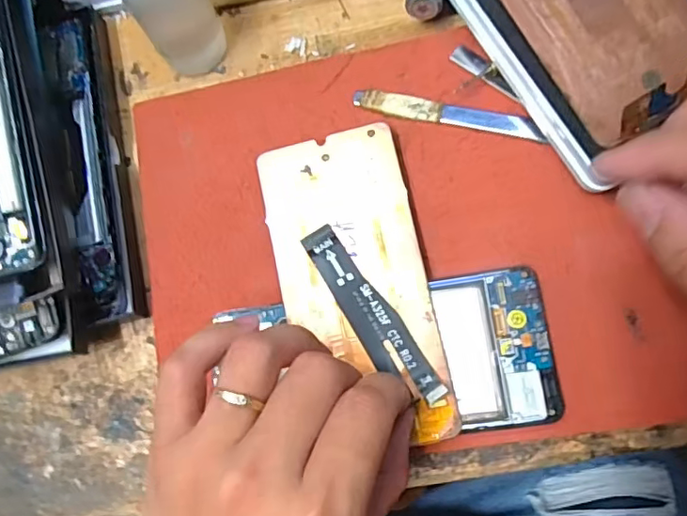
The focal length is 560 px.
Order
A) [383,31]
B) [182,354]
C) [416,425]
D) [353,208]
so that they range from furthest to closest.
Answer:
[383,31], [353,208], [416,425], [182,354]

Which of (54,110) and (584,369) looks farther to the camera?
(54,110)

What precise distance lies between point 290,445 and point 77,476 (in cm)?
15.5

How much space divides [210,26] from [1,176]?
0.126 m

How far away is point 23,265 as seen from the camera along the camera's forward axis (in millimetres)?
240

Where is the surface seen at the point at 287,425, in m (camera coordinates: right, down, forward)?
(-0.020, 0.059, 0.192)

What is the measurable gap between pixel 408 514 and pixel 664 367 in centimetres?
27.1

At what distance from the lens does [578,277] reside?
0.264m

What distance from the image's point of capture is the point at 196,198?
0.293 meters

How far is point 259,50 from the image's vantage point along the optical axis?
0.312 meters

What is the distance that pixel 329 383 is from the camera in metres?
0.207

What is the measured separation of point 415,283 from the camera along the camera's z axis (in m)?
0.263

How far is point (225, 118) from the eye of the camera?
0.987ft

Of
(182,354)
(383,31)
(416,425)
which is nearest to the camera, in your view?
(182,354)

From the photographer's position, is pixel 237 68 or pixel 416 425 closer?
pixel 416 425

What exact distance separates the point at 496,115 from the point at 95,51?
0.215m

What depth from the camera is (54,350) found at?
0.856ft

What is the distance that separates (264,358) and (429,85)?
0.167m

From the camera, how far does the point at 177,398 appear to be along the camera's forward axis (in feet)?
0.654

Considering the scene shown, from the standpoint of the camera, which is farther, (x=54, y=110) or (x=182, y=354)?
(x=54, y=110)

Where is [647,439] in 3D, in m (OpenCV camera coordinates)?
(0.134, 0.081, 0.252)

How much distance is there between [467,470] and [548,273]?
0.322ft

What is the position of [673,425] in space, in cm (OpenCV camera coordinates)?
(14.5, 7.4, 25.2)
